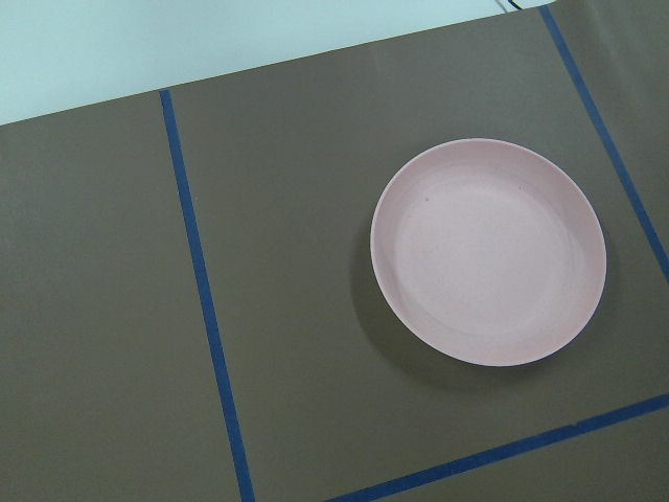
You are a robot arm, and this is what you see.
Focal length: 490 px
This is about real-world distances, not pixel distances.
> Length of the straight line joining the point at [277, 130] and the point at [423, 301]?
21.2 centimeters
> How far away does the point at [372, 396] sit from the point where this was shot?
40.2 centimeters
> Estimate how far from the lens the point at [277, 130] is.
46.5 centimeters
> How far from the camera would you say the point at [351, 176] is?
45.4 centimeters
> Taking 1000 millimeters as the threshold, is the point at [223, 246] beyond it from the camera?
No
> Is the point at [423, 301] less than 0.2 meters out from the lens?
No
